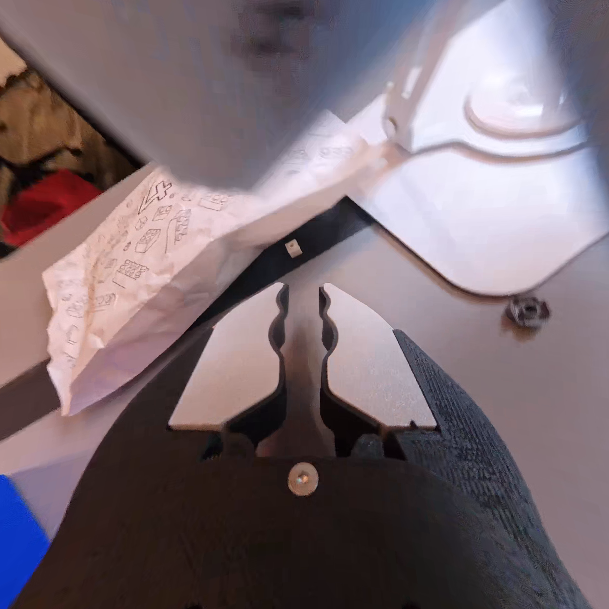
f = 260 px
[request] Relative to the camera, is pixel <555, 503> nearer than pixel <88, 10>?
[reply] no
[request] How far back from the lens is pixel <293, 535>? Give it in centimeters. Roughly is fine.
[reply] 4 cm
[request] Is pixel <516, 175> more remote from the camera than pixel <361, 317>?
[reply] yes
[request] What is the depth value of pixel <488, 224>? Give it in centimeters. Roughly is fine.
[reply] 14 cm
